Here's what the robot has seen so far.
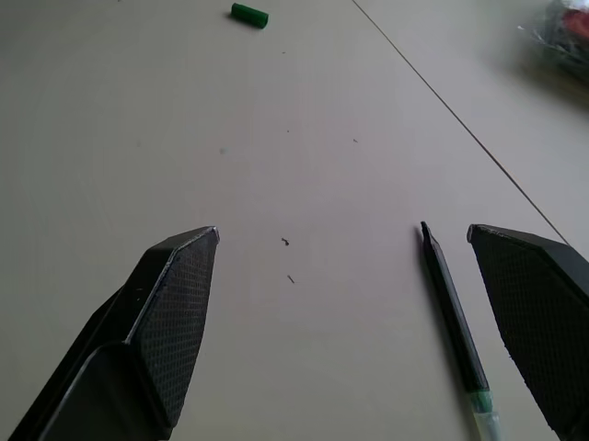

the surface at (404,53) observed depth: 0.337 metres.
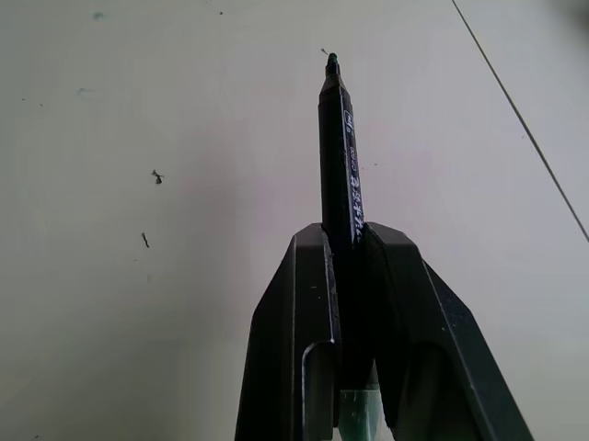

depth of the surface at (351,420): 0.073 metres.
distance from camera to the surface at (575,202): 0.188 metres.
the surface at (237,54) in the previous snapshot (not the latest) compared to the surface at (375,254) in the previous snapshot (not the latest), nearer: The surface at (375,254) in the previous snapshot (not the latest).
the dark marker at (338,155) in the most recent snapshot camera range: 0.093 metres.
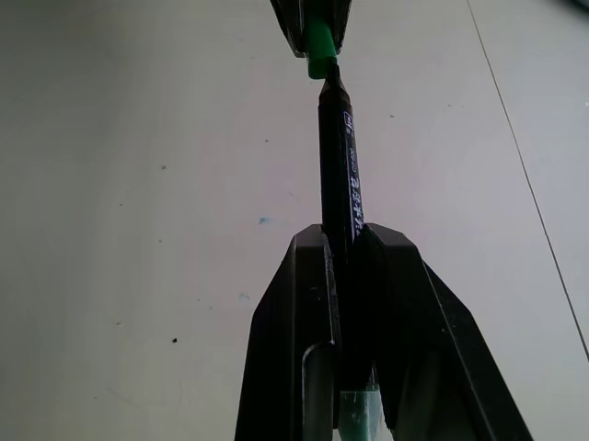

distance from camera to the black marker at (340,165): 0.097 metres.
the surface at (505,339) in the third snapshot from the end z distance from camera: 0.084 metres.
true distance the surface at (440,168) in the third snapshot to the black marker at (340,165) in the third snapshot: 0.158 metres.
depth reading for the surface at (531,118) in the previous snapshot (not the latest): 0.211 metres.
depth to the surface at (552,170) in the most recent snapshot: 0.268 metres.
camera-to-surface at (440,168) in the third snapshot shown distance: 0.231 metres.
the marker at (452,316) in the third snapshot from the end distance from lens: 0.198 metres.
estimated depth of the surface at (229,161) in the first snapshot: 0.238 metres.
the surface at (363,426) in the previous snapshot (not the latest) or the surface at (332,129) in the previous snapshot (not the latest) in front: The surface at (363,426) in the previous snapshot (not the latest).
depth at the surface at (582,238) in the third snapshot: 0.244 metres.
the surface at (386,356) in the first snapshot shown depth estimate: 0.184 metres.
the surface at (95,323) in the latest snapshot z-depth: 0.135 metres.
